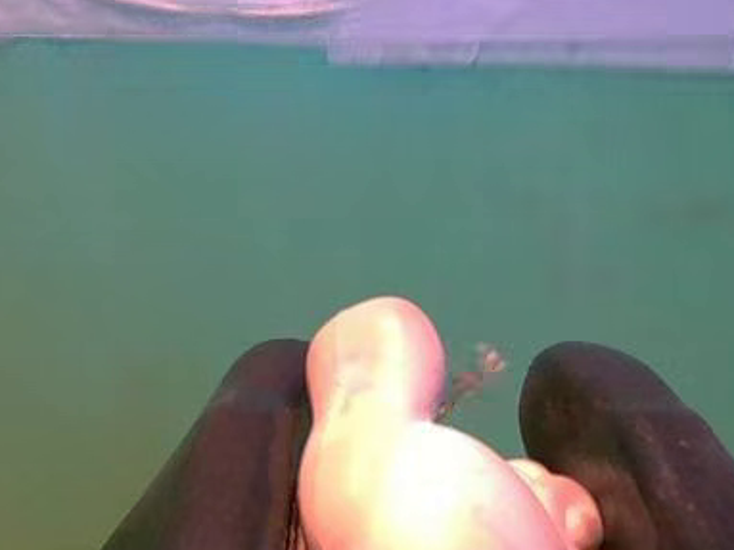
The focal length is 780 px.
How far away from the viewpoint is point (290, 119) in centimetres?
18.2

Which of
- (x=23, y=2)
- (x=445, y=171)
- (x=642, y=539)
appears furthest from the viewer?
(x=445, y=171)

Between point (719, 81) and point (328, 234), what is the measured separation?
110mm

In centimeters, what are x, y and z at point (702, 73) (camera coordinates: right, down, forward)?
(8.6, -5.2, 20.3)

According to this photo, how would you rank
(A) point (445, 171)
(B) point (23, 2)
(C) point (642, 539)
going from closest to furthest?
(C) point (642, 539) → (B) point (23, 2) → (A) point (445, 171)

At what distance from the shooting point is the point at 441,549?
0.058 m

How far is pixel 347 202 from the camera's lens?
7.39 inches

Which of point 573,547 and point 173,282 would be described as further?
point 173,282

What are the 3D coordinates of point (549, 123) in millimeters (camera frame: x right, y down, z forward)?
(45, -37, 196)

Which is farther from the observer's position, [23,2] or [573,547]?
[23,2]

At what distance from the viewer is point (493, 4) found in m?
0.187

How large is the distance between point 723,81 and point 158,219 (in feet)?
0.484

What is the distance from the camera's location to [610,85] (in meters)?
0.197

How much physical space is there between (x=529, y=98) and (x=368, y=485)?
5.88 inches

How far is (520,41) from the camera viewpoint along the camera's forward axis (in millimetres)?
190

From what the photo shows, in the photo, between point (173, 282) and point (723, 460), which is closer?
point (723, 460)

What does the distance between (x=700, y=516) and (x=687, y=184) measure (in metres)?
0.162

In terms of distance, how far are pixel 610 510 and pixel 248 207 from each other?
12.9 cm

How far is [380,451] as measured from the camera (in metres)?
0.065

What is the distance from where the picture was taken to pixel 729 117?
206mm

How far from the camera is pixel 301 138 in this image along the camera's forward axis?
18.3 cm

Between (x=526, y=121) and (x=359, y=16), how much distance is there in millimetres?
48

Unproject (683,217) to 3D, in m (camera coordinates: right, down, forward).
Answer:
(0.084, -0.015, 0.208)
